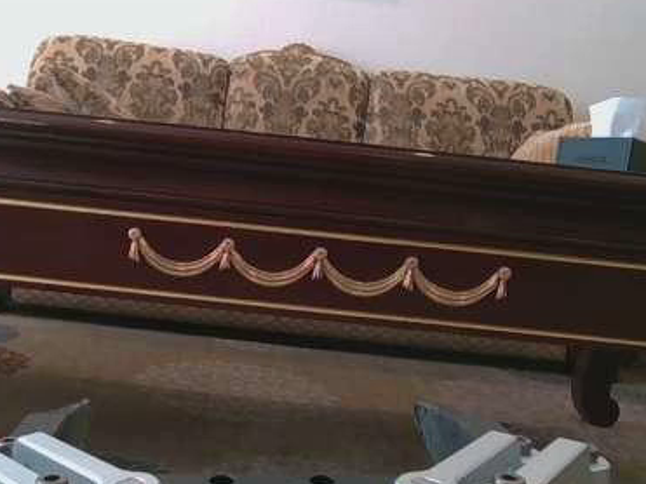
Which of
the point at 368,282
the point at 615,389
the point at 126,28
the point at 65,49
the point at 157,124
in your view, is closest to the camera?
the point at 157,124

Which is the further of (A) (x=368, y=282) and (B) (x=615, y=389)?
(B) (x=615, y=389)

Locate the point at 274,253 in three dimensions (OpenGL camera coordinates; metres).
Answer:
(-0.060, -0.014, -0.816)

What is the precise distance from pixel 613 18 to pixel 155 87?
1.90 meters

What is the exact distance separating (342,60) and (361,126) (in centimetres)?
42.2

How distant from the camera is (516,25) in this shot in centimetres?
296.6

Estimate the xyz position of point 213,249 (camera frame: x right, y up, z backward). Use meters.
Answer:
(-0.132, -0.009, -0.807)

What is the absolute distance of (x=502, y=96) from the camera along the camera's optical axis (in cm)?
266.0

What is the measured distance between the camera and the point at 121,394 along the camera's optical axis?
1.36 m

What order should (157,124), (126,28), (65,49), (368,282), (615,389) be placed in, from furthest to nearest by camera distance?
(126,28), (65,49), (615,389), (368,282), (157,124)

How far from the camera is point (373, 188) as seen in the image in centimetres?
81.0

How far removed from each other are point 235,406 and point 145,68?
1569mm

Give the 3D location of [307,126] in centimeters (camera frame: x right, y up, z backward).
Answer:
(-6.3, 42.2, -252.2)

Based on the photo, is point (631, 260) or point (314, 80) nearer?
point (631, 260)

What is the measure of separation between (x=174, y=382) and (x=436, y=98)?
62.72 inches

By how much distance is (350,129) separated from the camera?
2576mm

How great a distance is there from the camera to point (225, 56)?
284.1 cm

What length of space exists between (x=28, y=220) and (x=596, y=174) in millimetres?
659

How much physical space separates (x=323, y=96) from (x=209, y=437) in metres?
1.67

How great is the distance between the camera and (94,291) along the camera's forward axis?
2.616ft

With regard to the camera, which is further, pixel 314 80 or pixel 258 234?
pixel 314 80

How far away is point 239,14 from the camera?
283.5cm

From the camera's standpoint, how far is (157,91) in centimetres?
250.0
